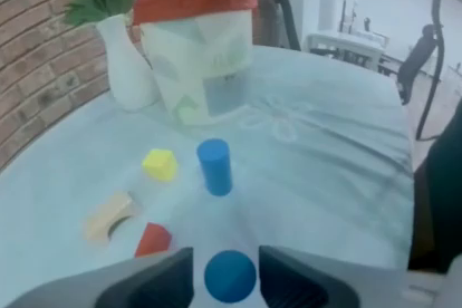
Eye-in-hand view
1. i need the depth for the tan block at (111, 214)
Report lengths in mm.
160 millimetres
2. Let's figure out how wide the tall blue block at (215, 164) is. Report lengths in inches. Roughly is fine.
1 inch
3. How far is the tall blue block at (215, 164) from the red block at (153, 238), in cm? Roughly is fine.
9 centimetres
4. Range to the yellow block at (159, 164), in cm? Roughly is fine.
20 centimetres
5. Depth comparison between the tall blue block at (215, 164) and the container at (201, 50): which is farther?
The container
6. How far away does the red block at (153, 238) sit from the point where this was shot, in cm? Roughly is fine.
14 centimetres
